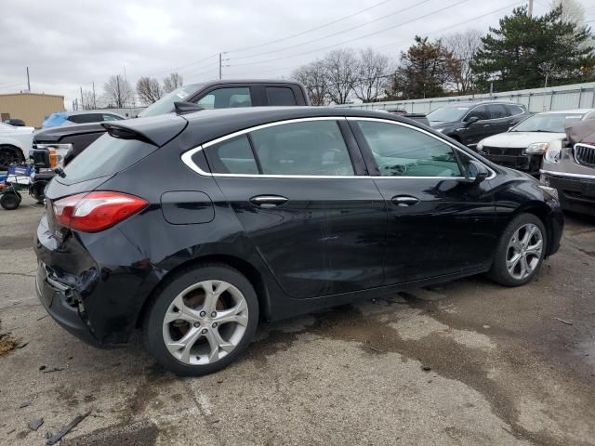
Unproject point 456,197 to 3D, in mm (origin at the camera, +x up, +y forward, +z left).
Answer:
(203, 3852, -1257)

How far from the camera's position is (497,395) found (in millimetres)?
2777

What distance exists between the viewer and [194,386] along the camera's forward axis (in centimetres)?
288

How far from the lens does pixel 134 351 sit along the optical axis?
3295 mm

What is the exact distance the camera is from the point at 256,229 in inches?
115

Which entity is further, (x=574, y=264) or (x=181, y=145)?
(x=574, y=264)

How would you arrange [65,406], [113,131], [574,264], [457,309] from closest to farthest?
[65,406] → [113,131] → [457,309] → [574,264]

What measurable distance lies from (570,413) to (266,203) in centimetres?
205

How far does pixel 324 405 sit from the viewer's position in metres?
2.69

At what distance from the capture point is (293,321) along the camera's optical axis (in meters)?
3.80

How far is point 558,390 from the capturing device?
2.83 meters

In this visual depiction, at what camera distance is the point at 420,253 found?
3.69 meters

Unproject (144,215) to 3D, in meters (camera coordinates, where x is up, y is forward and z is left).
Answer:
(0.04, 2.65, 0.84)

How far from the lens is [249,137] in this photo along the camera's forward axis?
10.1ft

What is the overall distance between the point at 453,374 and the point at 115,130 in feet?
8.62

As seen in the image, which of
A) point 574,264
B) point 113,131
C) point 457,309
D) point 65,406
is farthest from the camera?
point 574,264

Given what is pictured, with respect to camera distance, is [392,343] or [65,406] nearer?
[65,406]

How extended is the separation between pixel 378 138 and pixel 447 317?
1509 millimetres

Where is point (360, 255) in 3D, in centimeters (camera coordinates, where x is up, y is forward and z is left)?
(-23, 338, -44)

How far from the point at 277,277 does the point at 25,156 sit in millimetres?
12788

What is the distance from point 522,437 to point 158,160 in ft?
7.97

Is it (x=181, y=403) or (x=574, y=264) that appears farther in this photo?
(x=574, y=264)

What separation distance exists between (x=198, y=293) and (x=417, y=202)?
5.72ft
